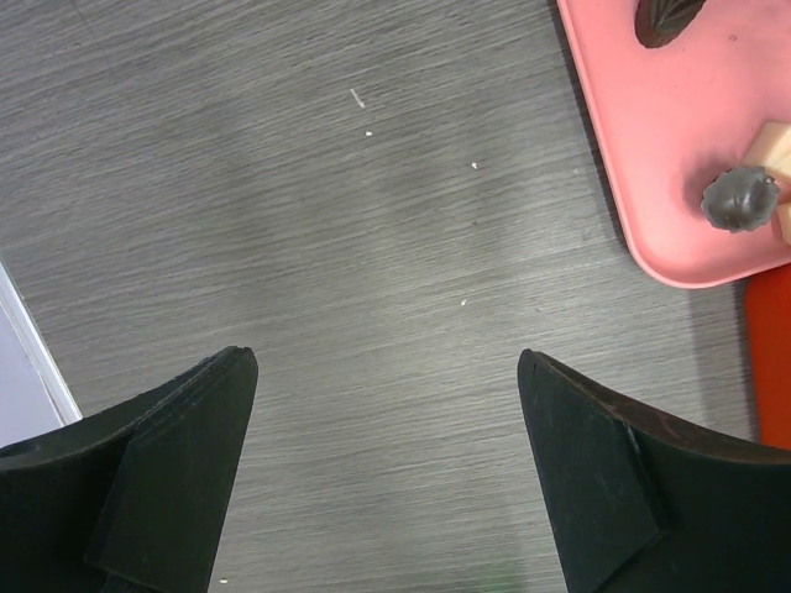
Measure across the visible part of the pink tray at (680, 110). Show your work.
Physical size ≈ 11.1 cm
Edge pixels: (674, 41), (674, 284)
Apparent size = 284 − 41 = 243 px
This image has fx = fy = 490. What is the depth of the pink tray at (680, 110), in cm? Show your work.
Depth = focal length × physical size / apparent size = 490 × 11.1 / 243 = 22.4 cm
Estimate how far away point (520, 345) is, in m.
0.269
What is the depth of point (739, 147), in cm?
22.1
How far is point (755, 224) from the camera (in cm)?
21.0
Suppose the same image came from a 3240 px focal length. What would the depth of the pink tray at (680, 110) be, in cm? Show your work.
Depth = focal length × physical size / apparent size = 3240 × 11.1 / 243 = 148.0 cm
